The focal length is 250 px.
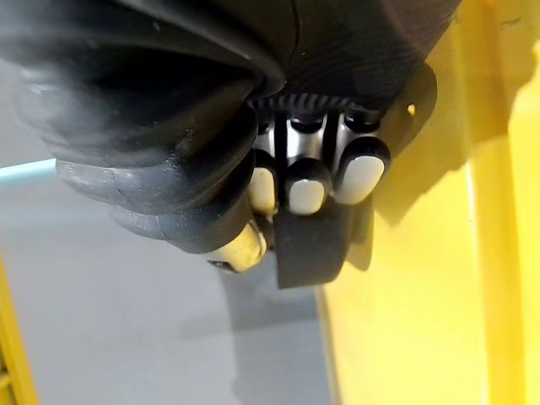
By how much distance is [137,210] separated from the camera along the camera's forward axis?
0.07 meters

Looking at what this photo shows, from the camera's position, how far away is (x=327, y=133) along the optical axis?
0.353 ft

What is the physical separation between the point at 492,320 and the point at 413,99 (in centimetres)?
9.3

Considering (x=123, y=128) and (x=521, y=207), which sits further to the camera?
(x=521, y=207)

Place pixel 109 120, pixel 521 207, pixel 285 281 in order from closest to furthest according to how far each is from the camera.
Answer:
pixel 109 120 → pixel 521 207 → pixel 285 281

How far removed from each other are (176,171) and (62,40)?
0.03 metres

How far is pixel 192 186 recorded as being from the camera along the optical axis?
63mm

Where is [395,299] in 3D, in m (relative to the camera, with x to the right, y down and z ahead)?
(0.081, 0.052, 0.155)

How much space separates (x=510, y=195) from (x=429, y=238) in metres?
0.04

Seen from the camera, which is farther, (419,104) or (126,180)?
(419,104)

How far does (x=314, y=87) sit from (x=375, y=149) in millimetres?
36

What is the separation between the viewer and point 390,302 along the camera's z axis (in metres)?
0.16

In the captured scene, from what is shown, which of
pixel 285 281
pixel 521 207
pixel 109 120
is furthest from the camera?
pixel 285 281

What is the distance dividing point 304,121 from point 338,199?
4.1 cm

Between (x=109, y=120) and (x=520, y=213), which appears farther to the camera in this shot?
(x=520, y=213)

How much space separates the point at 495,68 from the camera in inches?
3.36

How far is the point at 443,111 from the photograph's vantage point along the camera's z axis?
0.10m

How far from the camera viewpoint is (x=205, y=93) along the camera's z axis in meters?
0.05

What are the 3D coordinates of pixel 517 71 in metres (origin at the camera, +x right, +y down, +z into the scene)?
(0.083, -0.047, 0.080)

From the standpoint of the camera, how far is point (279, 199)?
0.400ft

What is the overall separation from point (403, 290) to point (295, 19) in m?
0.14

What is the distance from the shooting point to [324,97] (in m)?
0.09

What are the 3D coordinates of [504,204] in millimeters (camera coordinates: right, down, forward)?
(89, -4, 93)
